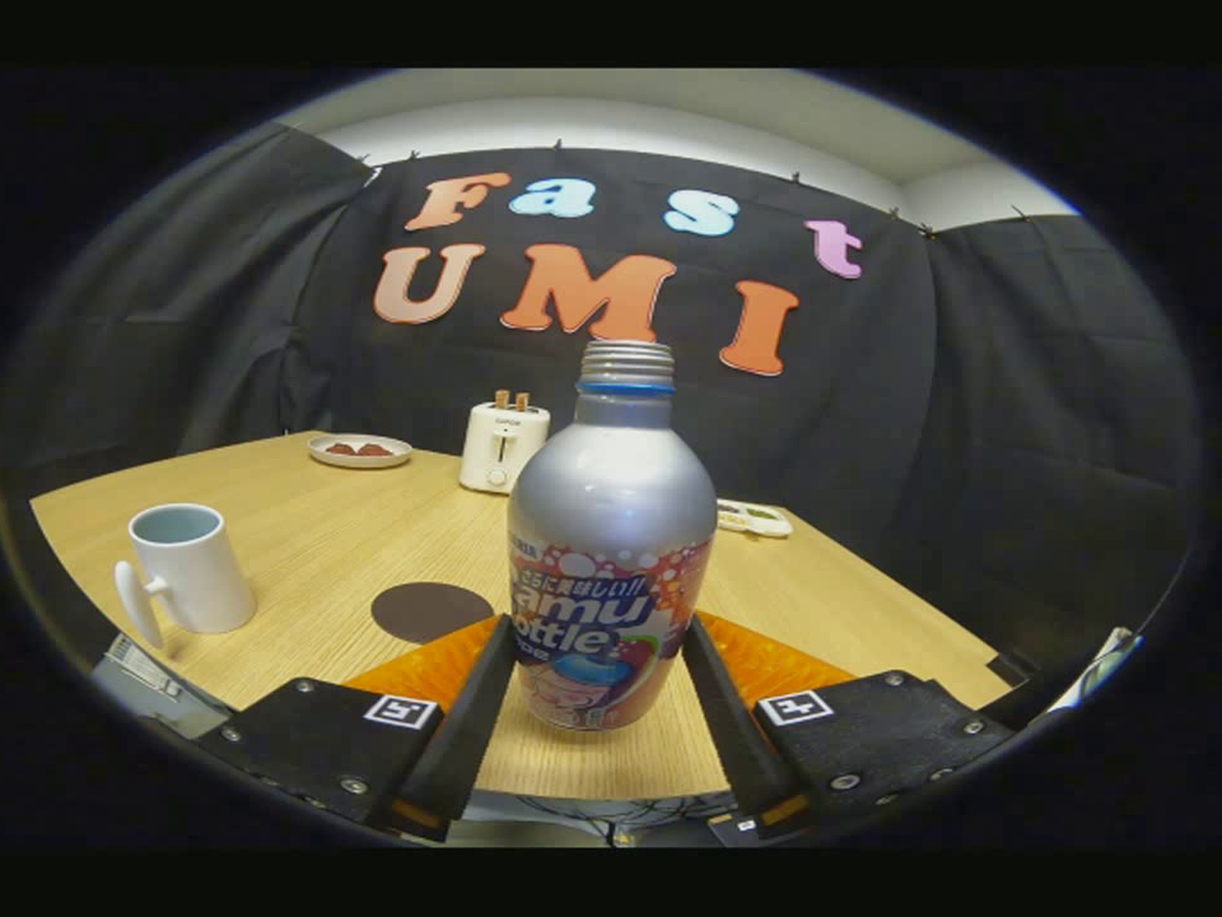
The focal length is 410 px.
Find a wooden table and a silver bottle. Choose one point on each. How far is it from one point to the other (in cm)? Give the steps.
Wooden table: pixel (321, 535), depth ≈ 35.8 cm
Silver bottle: pixel (611, 535), depth ≈ 10.6 cm
Offset across the image ≈ 29.2 cm
Depth offset = 35.8 - 10.6 = 25.2 cm
Total distance = √(offset across the image² + depth offset²) = √(29.2² + 25.2²) = 38.6 cm
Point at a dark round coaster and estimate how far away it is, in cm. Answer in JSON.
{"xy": [433, 613], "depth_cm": 27.7}
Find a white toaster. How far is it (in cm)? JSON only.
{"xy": [503, 446], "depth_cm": 62.7}
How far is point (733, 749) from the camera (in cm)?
7.0
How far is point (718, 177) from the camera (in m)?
0.709
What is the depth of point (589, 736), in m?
0.179
